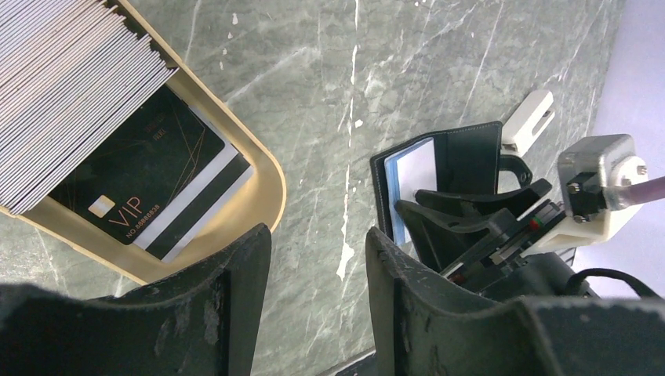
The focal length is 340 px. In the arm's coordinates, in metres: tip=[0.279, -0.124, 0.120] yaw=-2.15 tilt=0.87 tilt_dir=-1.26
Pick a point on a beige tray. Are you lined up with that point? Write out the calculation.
Beige tray: at (255, 207)
Where the gripper would land if lowered straight down: (230, 182)
Offset right in the image: about 0.014 m
Offset up in the image: about -0.017 m
Image right, in the arm's axes = (cos(yaw), sin(yaw)) = (cos(-2.15), sin(-2.15)) = (-0.547, -0.837)
Image up, in the arm's axes = (-sin(yaw), cos(yaw)) = (0.837, -0.547)
Move = offset right * image right + offset up * image up = 0.014 * (-0.547, -0.837) + (-0.017) * (0.837, -0.547) = (-0.022, -0.002) m
New position = tip + move = (0.279, -0.124) + (-0.022, -0.002) = (0.257, -0.126) m
Length of the move = sqrt((-0.022)^2 + (-0.002)^2) = 0.022 m
Lined up (within 0.02 m)? 0.022 >= 0.02, so no
